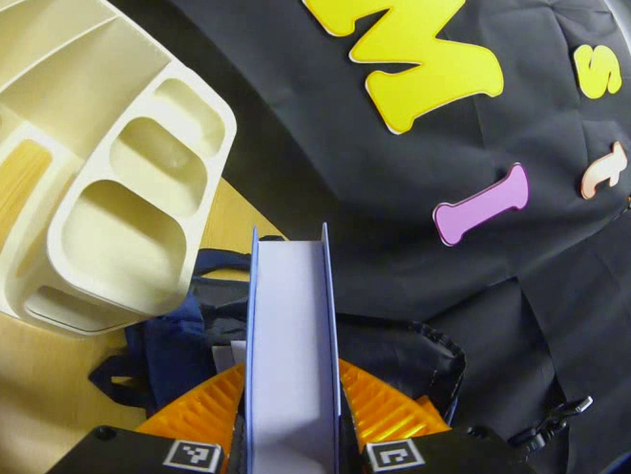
How much farther away does the cream bookshelf at (45, 150) sit than the spot at pixel (68, 374), in centimetres?

approximately 5.1 centimetres

Need to know if the thin book at (292, 312) is further from the camera than the dark blue schoolbag at (173, 351). Write 1 for yes and 0 for no.

0

I need to know if the spot at pixel (289, 452) is closer than 6 centimetres to the camera. Write 1 for yes and 0 for no.

0

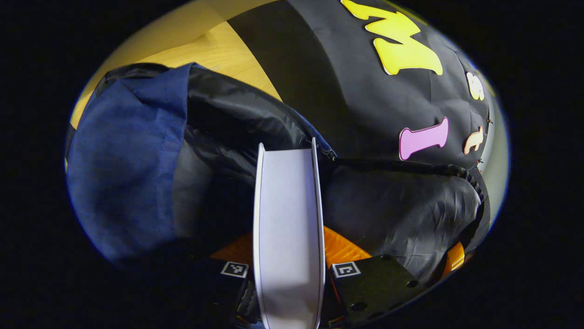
How much farther away does the spot at pixel (300, 62) sit than the book at (287, 229), in centimetres?

approximately 21.9 centimetres

Need to know if the spot at pixel (340, 69) is further from the camera than the spot at pixel (177, 112). Write 1 for yes and 0 for no.

1

I need to know if the spot at pixel (260, 216) is closer than 5 centimetres to the camera. Write 1 for yes and 0 for no.

0

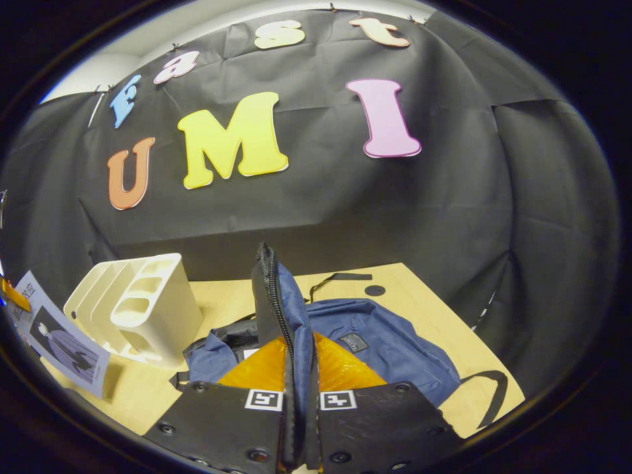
How much farther away does the spot at pixel (196, 222) sit than the spot at pixel (349, 373), in centimetres?

approximately 51.1 centimetres

Need to know if the spot at pixel (426, 293) is further from the camera than the spot at pixel (197, 242). Write 1 for yes and 0 for no.

0

I need to know if the spot at pixel (457, 310) is closer than 30 centimetres to the camera. Write 1 for yes and 0 for no.

0

